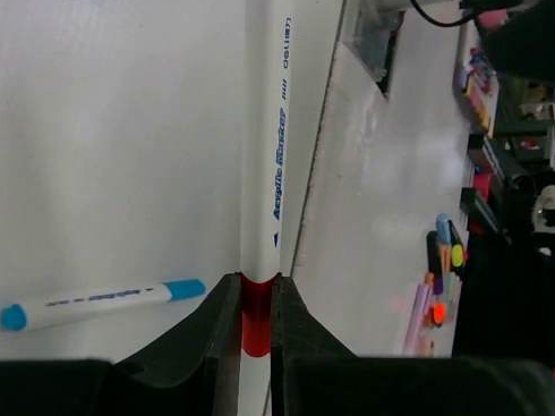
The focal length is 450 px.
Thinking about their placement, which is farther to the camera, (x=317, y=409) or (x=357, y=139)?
(x=357, y=139)

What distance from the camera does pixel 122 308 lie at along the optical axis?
9.84 inches

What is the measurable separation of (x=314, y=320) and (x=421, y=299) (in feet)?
2.006

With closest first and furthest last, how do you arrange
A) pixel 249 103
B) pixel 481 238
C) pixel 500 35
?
pixel 249 103 → pixel 500 35 → pixel 481 238

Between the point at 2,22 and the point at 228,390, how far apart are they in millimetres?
194

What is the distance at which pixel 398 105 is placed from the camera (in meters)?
0.561

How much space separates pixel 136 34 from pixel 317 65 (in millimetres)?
197

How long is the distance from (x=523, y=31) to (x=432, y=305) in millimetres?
607

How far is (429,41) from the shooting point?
0.646m

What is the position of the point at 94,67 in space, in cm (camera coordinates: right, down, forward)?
(-9.4, -7.2, 23.1)

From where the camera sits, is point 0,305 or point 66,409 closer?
point 66,409

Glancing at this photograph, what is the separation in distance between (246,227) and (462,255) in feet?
2.463

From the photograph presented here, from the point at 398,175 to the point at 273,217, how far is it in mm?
475

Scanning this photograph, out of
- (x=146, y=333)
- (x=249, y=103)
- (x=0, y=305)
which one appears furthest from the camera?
(x=146, y=333)

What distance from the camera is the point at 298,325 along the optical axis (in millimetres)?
96

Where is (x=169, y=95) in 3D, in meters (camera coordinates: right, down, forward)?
(-0.065, -0.067, 0.271)

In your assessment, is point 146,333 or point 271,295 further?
point 146,333

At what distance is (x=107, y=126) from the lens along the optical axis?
0.238 m

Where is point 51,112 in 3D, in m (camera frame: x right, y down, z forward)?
(-0.108, -0.045, 0.214)

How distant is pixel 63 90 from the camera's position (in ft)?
0.717

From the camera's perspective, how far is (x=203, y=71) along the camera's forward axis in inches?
11.56

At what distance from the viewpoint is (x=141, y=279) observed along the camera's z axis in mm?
260

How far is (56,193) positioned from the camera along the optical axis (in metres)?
0.217
